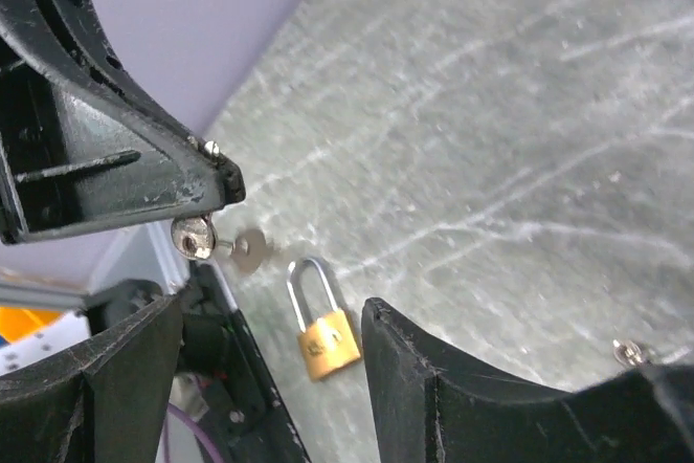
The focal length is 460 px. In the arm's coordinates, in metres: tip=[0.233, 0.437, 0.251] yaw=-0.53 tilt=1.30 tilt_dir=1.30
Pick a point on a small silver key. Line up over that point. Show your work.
Small silver key: at (194, 237)
Spot straight below the gripper: (509, 356)
Error right in the image ≈ -0.026 m
Error up in the image ≈ 0.027 m
Image right, in the arm's axes = (cos(yaw), sin(yaw)) = (cos(-0.53), sin(-0.53)) = (0.863, -0.506)
Image up, in the arm's axes = (-sin(yaw), cos(yaw)) = (0.506, 0.863)
Move = error right × image right + error up × image up = -0.026 × (0.863, -0.506) + 0.027 × (0.506, 0.863) = (-0.009, 0.036) m
Goal = tip + move = (0.233, 0.437) + (-0.009, 0.036) = (0.224, 0.473) m
Distance to move = √((-0.009)² + 0.036²) = 0.037 m
Lined up before moving (within 0.02 m)? 0.037 ≥ 0.02, so no
